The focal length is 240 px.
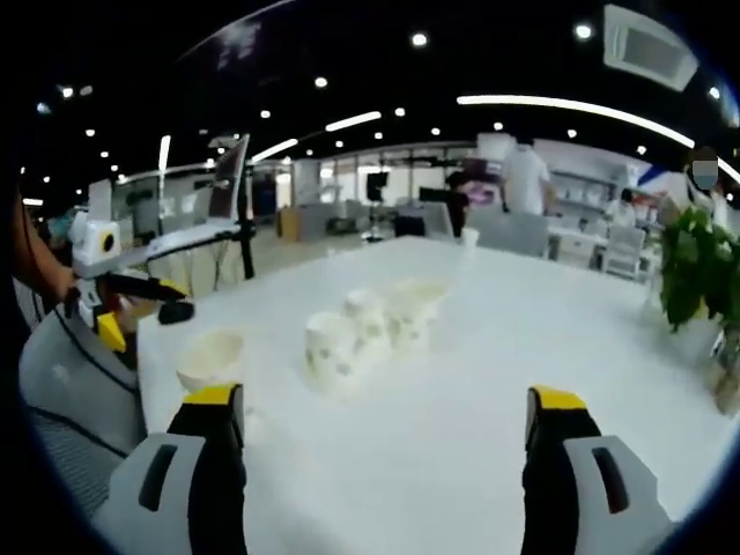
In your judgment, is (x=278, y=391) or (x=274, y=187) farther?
(x=274, y=187)

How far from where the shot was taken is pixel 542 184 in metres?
1.901

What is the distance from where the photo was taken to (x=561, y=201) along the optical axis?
12.042ft

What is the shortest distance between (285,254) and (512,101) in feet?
15.019

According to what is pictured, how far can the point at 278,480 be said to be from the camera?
14.3cm

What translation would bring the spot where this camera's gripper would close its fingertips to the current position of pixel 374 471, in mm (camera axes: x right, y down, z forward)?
(-18, 107, 36)

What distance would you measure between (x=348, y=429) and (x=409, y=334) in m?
0.158

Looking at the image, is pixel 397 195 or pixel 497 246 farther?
pixel 397 195

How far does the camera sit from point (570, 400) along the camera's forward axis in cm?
7.0

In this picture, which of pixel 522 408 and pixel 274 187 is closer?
pixel 522 408

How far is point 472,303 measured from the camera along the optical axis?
0.488m

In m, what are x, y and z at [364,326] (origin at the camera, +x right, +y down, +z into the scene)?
(-0.021, 0.055, 0.297)

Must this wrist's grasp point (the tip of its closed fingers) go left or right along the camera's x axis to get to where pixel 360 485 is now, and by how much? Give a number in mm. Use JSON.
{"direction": "left", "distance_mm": 29}

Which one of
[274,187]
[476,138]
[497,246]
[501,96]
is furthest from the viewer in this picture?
[274,187]

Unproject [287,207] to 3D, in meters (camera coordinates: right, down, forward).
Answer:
(-2.193, -1.720, 5.213)

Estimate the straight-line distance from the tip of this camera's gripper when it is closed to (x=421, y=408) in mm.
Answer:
139

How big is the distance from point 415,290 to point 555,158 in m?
5.249

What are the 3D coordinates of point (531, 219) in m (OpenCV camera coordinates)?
(0.807, -0.337, 1.116)

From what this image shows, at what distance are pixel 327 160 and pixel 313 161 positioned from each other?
36.0 centimetres

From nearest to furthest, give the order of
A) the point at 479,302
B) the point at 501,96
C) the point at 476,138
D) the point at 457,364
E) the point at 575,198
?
1. the point at 457,364
2. the point at 479,302
3. the point at 501,96
4. the point at 575,198
5. the point at 476,138

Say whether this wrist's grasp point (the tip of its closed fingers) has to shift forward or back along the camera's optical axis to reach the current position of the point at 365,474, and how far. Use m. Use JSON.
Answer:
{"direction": "forward", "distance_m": 0.033}

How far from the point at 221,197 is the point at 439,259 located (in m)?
0.743

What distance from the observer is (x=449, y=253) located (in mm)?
915

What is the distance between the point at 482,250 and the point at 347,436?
96.4cm

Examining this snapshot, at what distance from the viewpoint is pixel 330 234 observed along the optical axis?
18.487ft

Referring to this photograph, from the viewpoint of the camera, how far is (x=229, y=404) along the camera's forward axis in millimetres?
75

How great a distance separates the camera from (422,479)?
15.4 centimetres
